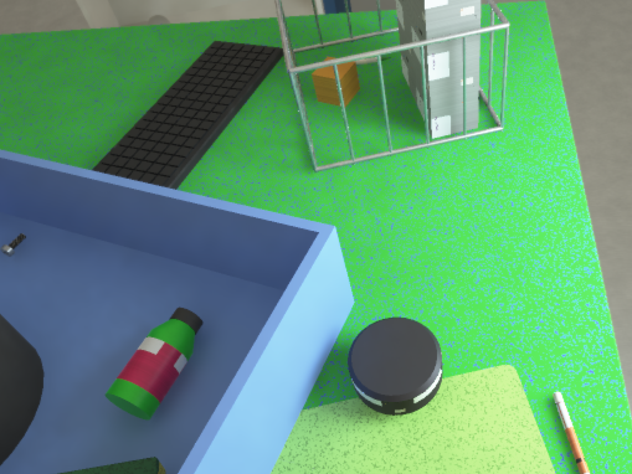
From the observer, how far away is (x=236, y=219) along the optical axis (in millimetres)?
562

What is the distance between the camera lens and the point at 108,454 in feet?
1.804

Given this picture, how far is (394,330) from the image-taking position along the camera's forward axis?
0.534m

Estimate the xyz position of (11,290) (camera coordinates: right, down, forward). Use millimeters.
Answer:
(-344, 61, 709)

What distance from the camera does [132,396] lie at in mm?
535

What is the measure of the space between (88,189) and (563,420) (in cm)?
52.1

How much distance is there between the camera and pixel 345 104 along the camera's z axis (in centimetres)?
82.7

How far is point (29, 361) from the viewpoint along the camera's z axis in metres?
0.602

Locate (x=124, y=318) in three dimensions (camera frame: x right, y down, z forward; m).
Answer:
(-0.201, 0.086, 0.650)

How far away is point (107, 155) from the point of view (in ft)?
2.721

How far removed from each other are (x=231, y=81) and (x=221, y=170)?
18.1cm

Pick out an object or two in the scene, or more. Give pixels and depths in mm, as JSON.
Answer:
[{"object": "can", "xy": [395, 365], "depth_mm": 511}, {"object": "keyboard", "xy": [190, 114], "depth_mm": 854}, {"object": "box", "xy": [437, 11], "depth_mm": 620}, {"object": "cube", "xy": [328, 83], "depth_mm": 812}]

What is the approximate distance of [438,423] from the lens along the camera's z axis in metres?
0.505
